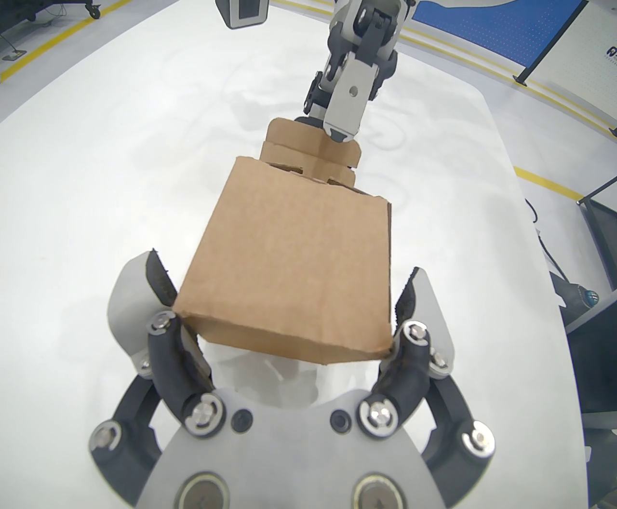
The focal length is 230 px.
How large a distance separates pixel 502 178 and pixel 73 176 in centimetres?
48.5

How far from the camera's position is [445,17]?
201.8 centimetres

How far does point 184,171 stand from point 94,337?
14.2cm

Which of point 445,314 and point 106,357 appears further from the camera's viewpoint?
point 445,314

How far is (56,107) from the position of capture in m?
0.20

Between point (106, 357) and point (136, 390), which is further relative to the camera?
point (106, 357)

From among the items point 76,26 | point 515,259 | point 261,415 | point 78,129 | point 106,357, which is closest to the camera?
point 261,415

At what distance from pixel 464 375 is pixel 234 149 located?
0.27m

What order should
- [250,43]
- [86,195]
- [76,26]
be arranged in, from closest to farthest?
[86,195]
[250,43]
[76,26]

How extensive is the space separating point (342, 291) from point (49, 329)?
0.17m

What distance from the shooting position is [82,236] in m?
0.15

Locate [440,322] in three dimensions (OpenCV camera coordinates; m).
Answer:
(0.058, 0.026, 0.090)

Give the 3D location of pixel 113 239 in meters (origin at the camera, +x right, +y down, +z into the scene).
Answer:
(-0.129, -0.013, 0.159)

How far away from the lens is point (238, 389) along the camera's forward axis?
5.26 inches

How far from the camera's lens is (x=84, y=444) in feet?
0.34

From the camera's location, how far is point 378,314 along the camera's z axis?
86 millimetres

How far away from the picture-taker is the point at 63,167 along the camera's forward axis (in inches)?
6.95

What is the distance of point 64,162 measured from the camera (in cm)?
17.9

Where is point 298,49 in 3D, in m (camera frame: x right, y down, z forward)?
(0.006, -0.322, 0.341)

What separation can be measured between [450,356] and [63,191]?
26.6 cm

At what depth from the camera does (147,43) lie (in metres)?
0.28

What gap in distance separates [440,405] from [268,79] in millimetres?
361

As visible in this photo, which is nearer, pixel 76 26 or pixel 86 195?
pixel 86 195
